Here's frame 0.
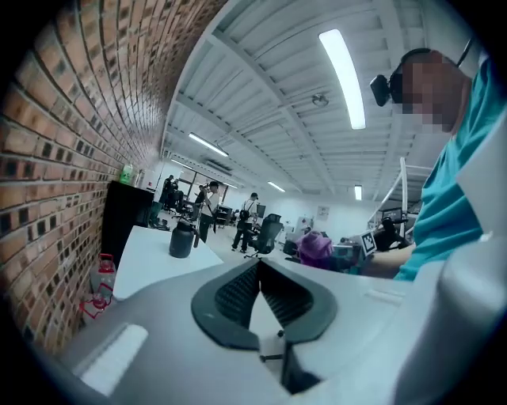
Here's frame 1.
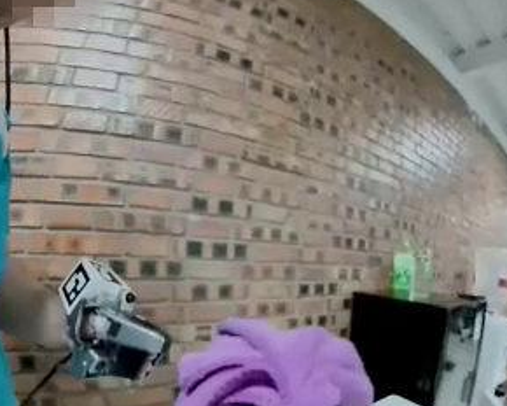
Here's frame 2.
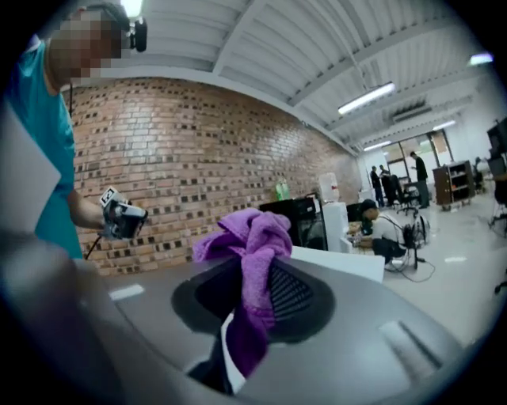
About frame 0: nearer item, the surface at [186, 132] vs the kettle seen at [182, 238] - The kettle seen at [182, 238]
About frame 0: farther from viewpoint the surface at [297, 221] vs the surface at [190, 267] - The surface at [297, 221]
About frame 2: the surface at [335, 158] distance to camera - 257 cm
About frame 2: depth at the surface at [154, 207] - 65 cm
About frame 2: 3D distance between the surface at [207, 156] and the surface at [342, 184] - 306 cm
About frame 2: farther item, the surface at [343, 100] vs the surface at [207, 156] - The surface at [343, 100]
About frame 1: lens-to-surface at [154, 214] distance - 70 cm
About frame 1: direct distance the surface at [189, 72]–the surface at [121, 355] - 76 cm
